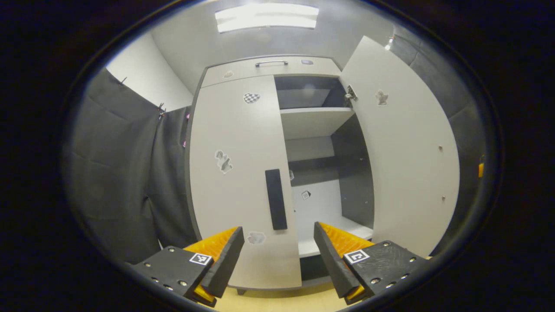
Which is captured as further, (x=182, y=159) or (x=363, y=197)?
(x=182, y=159)

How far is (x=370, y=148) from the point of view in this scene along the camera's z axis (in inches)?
13.27

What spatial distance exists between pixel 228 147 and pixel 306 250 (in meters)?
0.408

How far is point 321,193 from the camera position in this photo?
58.4 centimetres

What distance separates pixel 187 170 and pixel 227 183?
12.8 cm

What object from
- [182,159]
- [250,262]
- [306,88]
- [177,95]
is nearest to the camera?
[250,262]

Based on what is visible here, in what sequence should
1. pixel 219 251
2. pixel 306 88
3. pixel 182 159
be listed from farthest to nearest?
1. pixel 182 159
2. pixel 306 88
3. pixel 219 251

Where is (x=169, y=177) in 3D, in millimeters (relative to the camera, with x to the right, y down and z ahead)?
(-823, 168, 830)

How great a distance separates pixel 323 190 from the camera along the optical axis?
0.586 metres

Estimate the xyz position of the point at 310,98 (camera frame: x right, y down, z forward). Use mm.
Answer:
(154, -309, 559)

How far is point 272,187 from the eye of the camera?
272 mm

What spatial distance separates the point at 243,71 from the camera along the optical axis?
0.409m

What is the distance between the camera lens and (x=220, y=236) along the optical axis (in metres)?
0.110

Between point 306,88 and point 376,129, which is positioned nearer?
point 376,129

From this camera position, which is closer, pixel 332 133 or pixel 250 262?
pixel 250 262

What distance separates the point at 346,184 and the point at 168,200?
1.166 m

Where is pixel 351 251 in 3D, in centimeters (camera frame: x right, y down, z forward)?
(6.0, 8.4, 7.4)

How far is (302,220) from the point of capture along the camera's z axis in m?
0.563

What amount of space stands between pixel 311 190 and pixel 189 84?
107.83 inches

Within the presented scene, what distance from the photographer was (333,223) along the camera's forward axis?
516 millimetres

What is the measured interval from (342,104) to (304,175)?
37.2cm

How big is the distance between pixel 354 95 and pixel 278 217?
44.4 centimetres

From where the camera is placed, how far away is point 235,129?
0.349 metres
